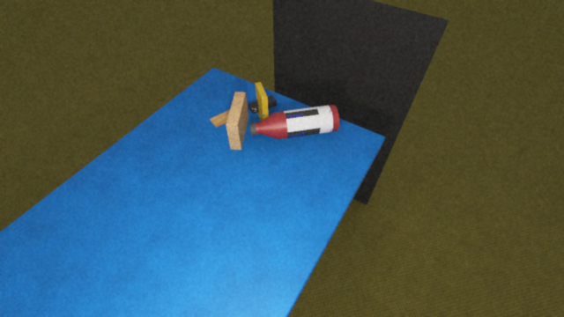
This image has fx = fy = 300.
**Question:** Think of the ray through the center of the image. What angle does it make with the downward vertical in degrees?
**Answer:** Around 39 degrees.

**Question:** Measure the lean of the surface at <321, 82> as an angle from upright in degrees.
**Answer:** Around 0 degrees.

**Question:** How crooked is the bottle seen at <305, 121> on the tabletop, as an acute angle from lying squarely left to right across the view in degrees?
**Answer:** Around 11 degrees.

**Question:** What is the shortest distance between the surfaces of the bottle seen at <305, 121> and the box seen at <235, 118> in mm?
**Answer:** Around 14 mm.

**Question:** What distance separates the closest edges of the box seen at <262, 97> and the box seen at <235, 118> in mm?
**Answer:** Around 27 mm.

